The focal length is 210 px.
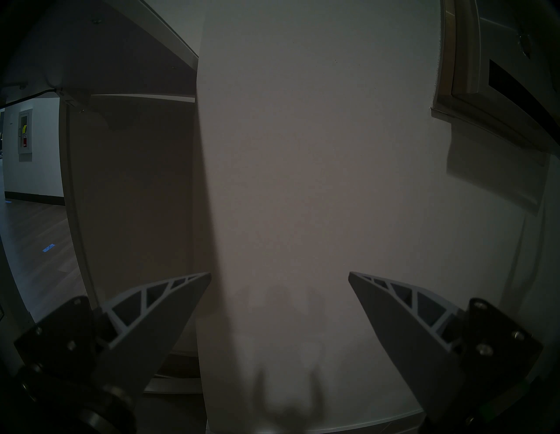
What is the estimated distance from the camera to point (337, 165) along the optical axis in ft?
0.80

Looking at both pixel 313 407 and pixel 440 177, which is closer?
pixel 440 177

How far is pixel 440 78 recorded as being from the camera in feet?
0.69

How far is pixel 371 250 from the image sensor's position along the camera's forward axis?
0.28 m

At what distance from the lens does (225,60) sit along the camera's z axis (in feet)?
0.67

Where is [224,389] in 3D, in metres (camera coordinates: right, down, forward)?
(-0.089, 0.277, 0.306)

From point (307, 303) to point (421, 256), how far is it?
178mm

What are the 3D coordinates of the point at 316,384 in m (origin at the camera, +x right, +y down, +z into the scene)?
(0.062, 0.278, 0.323)

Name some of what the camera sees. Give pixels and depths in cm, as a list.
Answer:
- bare wall (302, 151): 23.7 cm

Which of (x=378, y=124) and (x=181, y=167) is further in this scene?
(x=181, y=167)

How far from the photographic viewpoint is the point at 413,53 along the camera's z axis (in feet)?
0.71

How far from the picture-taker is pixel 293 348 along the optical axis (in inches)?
11.78

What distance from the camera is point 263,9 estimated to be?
195mm

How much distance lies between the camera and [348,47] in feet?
0.69

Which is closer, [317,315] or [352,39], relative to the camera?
[352,39]

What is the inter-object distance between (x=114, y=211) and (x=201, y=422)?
0.46 metres

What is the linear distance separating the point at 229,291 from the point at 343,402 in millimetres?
321

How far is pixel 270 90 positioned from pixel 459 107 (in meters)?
0.25
